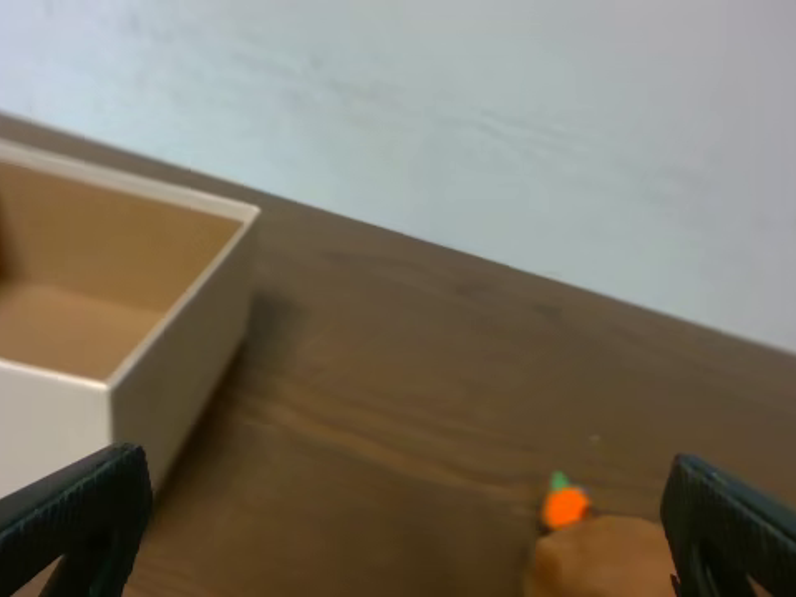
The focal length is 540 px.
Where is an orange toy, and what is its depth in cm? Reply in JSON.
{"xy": [566, 504], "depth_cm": 27.4}
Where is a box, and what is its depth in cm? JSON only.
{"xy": [62, 267], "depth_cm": 37.2}
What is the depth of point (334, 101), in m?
0.57
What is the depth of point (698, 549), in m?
0.08
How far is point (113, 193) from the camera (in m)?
0.34
